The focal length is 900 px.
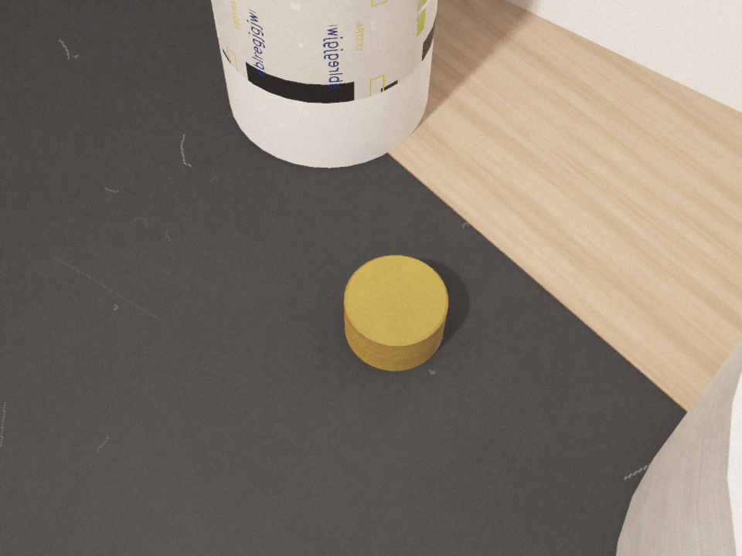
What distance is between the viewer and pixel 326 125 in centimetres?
35.5

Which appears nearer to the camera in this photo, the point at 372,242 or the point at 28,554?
the point at 28,554

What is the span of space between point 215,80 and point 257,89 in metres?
0.062

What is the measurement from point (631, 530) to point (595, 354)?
0.244 feet

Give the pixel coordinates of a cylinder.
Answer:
[395,312]

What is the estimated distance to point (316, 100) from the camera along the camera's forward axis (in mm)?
343

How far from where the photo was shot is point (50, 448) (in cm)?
31.5

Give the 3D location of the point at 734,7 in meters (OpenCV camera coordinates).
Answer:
(0.145, -0.108, 0.362)

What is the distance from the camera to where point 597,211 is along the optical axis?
0.369m

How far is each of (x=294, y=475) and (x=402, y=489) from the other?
0.122ft

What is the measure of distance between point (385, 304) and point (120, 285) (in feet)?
0.347

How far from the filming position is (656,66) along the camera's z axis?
1.332 ft

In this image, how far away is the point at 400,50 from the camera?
1.099 ft

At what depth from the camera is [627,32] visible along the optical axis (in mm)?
402

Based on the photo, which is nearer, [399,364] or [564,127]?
[399,364]

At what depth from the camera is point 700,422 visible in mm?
233

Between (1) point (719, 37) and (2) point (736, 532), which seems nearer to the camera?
(2) point (736, 532)

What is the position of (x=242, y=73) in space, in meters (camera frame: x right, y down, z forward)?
(-0.050, -0.079, 0.349)
